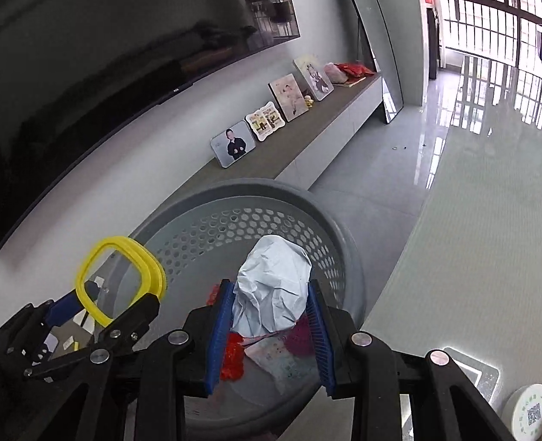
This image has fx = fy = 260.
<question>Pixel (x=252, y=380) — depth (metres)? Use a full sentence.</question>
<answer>The camera sees pixel (x=252, y=380) at a depth of 0.355 m.</answer>
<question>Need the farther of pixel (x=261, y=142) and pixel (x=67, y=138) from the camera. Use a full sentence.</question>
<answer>Looking at pixel (x=261, y=142) and pixel (x=67, y=138), the one further back is pixel (x=261, y=142).</answer>
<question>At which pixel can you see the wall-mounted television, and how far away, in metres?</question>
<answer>(x=97, y=44), 0.446 m</answer>
